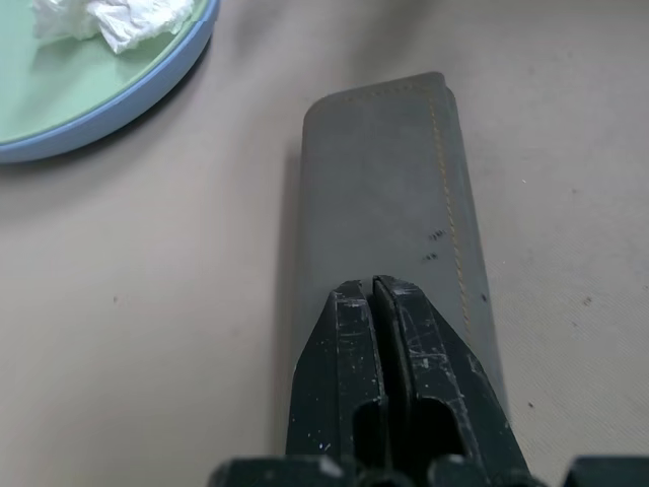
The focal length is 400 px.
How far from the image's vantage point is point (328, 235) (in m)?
0.115

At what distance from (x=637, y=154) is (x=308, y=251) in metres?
0.119

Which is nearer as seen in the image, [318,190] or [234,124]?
[318,190]

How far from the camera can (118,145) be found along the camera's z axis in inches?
7.27

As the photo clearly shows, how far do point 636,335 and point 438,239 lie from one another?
6.6 cm

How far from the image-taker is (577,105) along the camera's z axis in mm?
148

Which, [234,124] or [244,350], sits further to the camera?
[234,124]

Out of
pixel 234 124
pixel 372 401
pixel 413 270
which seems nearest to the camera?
pixel 372 401

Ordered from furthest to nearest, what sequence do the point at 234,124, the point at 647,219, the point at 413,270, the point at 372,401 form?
the point at 234,124
the point at 647,219
the point at 413,270
the point at 372,401

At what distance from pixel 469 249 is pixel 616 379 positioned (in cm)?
5.7

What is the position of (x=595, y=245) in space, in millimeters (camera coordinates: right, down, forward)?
(86, 0, 126)

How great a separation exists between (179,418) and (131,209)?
89mm

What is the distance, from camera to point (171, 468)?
118 mm

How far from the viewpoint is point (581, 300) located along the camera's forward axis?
0.119 metres

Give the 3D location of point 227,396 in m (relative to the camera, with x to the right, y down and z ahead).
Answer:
(-0.030, 0.047, 0.124)

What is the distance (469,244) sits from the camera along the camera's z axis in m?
0.105

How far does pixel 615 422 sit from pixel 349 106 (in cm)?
12.1

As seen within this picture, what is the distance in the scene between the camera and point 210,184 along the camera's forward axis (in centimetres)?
16.2

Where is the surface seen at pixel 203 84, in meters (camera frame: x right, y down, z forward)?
(-0.058, -0.077, 0.190)

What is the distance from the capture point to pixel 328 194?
0.122m

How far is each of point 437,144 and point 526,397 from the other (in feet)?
0.252

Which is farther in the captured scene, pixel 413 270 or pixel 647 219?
pixel 647 219

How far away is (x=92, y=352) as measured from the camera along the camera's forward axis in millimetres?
138
